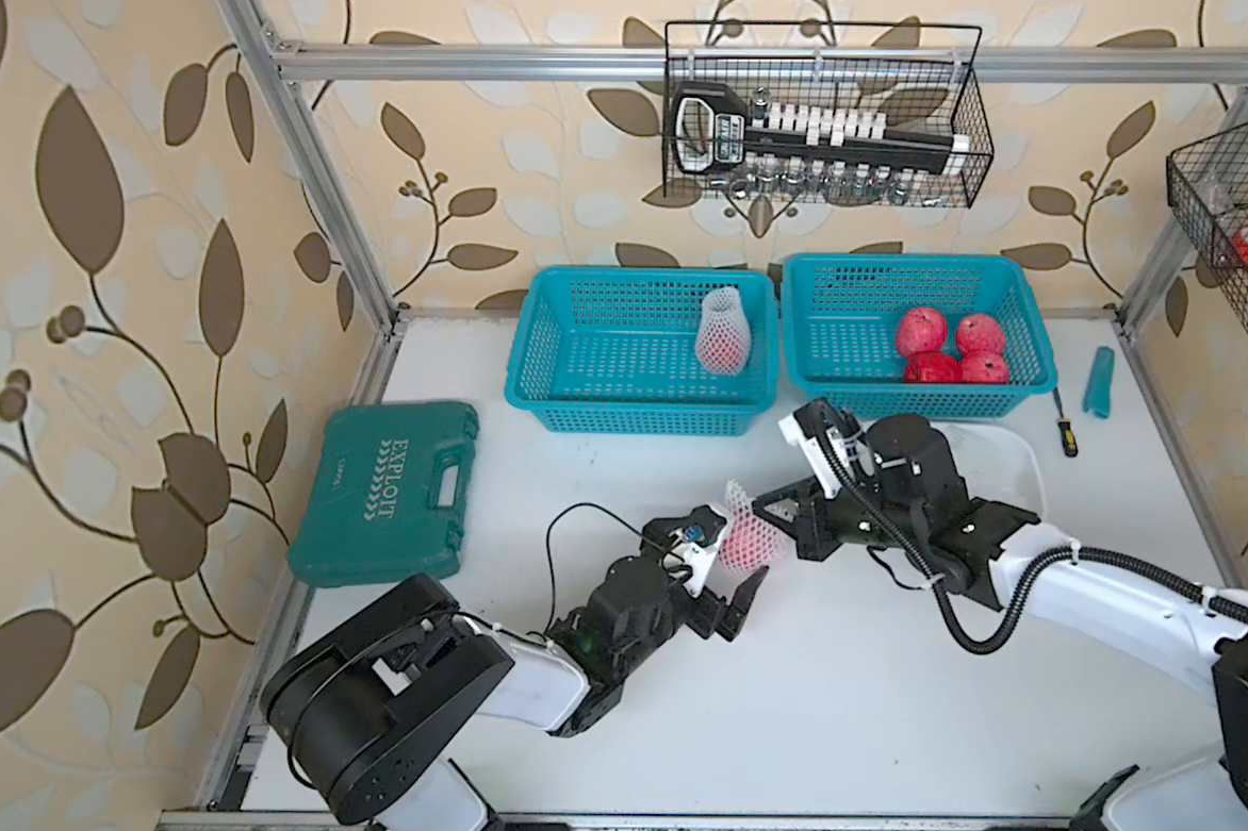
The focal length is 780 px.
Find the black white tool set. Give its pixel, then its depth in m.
(719, 128), 0.851 m
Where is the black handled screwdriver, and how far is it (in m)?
(1070, 446), 1.059 m
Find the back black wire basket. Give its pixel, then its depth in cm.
(786, 114), 82.6 cm
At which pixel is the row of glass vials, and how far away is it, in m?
(765, 179), 0.902 m
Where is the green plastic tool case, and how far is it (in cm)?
(388, 501), 96.3 cm
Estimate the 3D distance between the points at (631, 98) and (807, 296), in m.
0.399
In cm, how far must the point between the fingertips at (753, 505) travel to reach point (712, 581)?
9.4
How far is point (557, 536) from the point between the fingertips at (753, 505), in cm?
20.7
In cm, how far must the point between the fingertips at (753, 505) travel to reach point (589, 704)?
26.0
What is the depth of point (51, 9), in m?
0.659
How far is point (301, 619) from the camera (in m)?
0.935
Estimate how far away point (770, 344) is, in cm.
106.2
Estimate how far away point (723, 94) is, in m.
0.811
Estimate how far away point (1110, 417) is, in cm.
109.9
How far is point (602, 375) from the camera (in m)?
1.161
